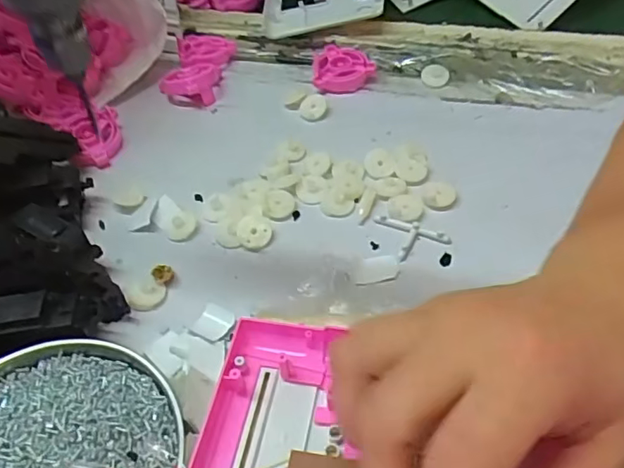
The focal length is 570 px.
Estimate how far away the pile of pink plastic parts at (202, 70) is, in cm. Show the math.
Endpoints: (211, 35), (183, 100)
True size ≈ 6.4 cm
Size in pixels = √((211 − 183)² + (100 − 35)²) = 71 px
Distance = focal length × true size / size in pixels = 570 × 6.4 / 71 = 51.4 cm
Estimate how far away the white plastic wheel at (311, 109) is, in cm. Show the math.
Endpoints: (298, 108), (327, 108)
True size ≈ 2.5 cm
Size in pixels = 327 − 298 = 29 px
Distance = focal length × true size / size in pixels = 570 × 2.5 / 29 = 49.1 cm
